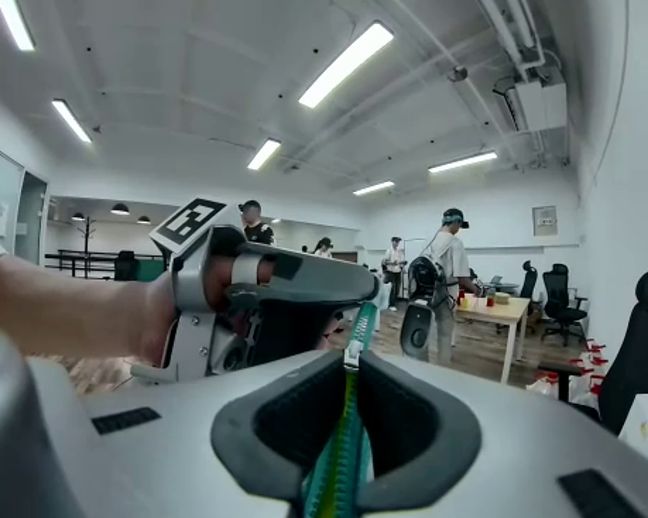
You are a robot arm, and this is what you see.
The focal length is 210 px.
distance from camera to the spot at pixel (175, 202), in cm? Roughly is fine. 439 cm.
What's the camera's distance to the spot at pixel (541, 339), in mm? 2161 mm.
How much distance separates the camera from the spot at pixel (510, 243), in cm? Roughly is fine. 335 cm.
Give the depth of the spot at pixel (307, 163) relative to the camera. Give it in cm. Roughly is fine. 473 cm.
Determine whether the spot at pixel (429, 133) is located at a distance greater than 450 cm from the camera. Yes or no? No.
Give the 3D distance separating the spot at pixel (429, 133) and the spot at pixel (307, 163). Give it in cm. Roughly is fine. 278 cm.
